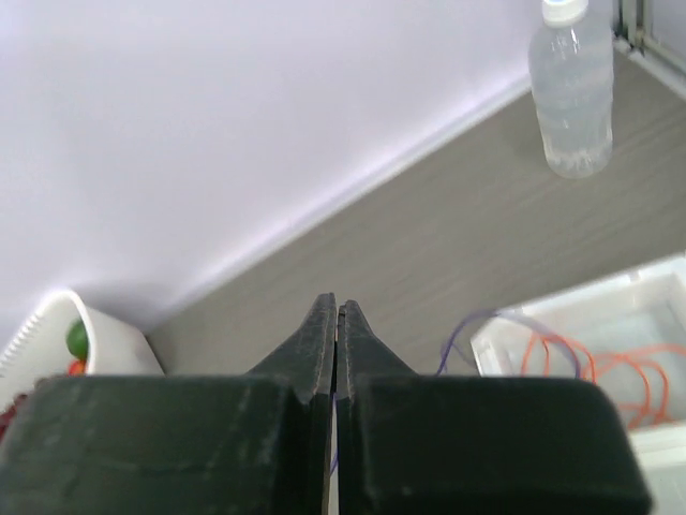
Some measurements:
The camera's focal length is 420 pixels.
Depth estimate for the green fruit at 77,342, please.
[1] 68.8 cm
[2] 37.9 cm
1
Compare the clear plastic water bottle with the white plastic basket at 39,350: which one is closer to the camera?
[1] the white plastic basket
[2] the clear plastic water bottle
2
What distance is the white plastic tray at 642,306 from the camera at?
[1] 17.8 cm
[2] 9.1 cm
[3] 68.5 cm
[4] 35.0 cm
4
